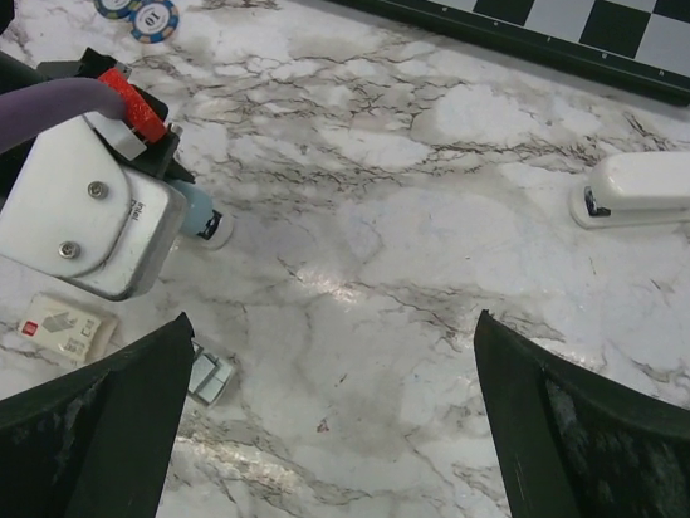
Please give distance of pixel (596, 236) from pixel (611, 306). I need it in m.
0.044 m.
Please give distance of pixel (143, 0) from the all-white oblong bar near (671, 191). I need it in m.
0.392 m.
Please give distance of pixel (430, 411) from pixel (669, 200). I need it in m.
0.176 m.
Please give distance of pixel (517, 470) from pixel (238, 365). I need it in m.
0.230 m.
